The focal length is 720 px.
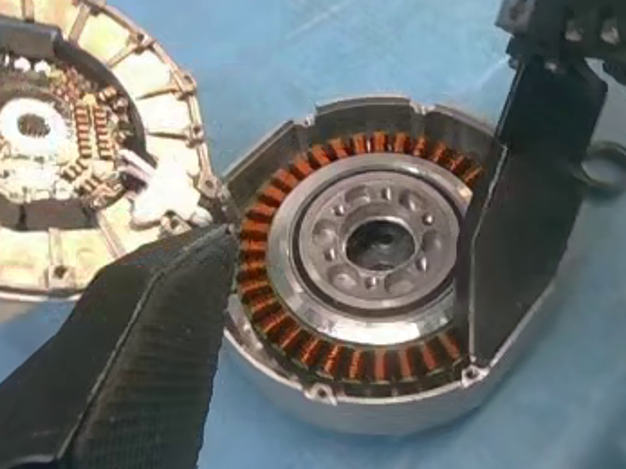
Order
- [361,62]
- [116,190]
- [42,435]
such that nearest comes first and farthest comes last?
[42,435]
[116,190]
[361,62]

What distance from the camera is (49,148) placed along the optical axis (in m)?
0.18

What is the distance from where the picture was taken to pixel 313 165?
201mm

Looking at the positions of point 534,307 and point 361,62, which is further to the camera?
point 361,62

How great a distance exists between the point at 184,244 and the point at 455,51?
0.20m

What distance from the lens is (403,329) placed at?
17.4cm

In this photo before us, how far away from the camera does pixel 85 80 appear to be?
0.20 metres

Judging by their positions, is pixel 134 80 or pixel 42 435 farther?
pixel 134 80

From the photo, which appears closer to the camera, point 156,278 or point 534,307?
point 156,278

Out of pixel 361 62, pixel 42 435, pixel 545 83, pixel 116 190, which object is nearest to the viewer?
pixel 42 435

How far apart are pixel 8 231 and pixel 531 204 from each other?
11.9 centimetres

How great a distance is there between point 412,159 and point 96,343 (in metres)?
0.14

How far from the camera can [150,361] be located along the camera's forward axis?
0.250ft

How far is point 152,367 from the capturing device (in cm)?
7.7

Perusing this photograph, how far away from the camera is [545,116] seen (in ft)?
0.51

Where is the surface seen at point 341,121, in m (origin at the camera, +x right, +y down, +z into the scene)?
(0.009, -0.033, 0.203)

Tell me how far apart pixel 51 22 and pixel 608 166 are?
173 mm

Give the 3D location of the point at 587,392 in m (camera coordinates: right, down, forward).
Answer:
(0.074, 0.043, 0.188)

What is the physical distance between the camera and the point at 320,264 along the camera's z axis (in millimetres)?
184

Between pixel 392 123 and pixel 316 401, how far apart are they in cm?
8.1

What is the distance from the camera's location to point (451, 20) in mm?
281

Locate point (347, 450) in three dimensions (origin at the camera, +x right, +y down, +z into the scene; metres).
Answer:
(0.010, 0.056, 0.190)

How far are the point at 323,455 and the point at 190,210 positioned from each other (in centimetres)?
7.2
